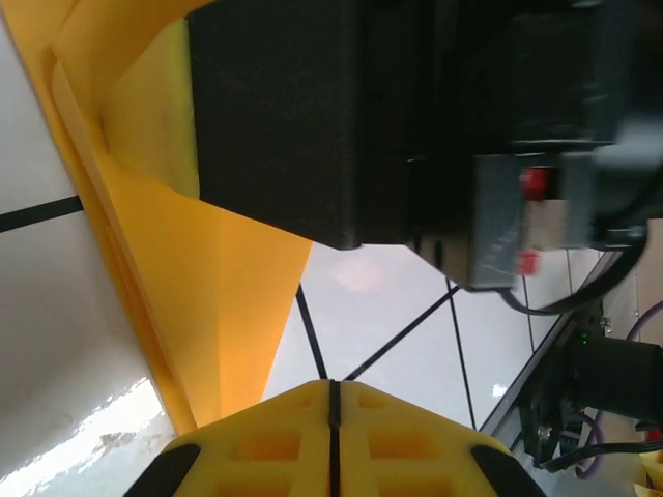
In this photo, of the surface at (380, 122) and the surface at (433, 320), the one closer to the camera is the surface at (380, 122).
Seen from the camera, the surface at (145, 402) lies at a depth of 118 millimetres.
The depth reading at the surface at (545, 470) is 341 millimetres.
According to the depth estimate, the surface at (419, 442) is 70 millimetres from the camera.
